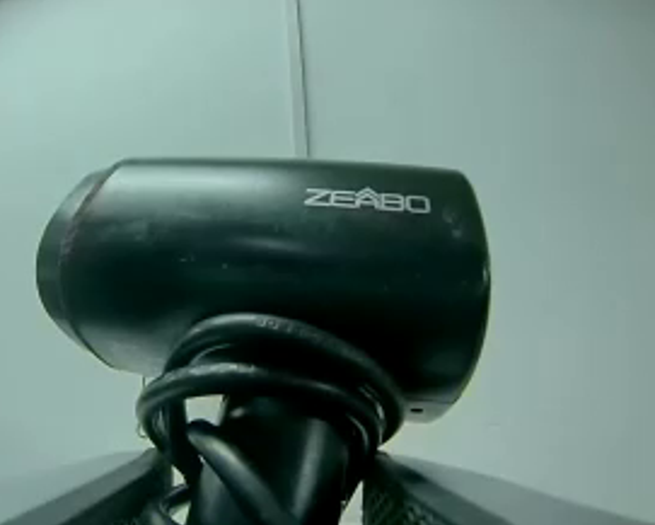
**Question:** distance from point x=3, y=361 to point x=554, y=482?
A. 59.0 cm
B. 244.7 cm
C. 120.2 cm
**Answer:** C. 120.2 cm

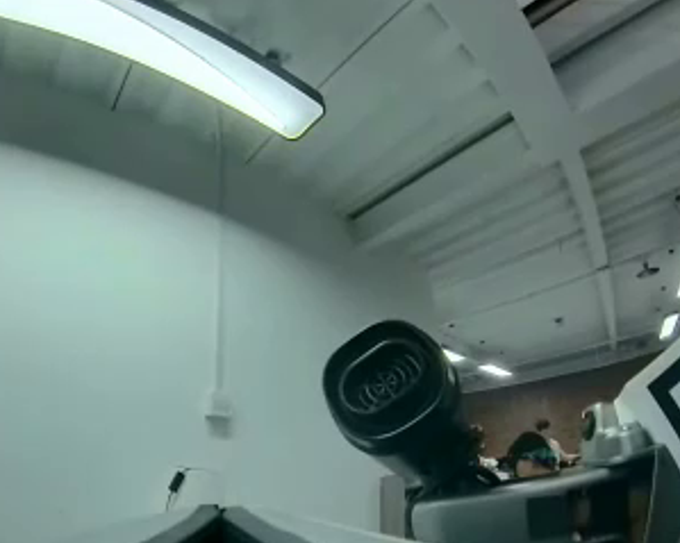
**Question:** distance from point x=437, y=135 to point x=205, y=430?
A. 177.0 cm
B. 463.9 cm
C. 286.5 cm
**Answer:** A. 177.0 cm

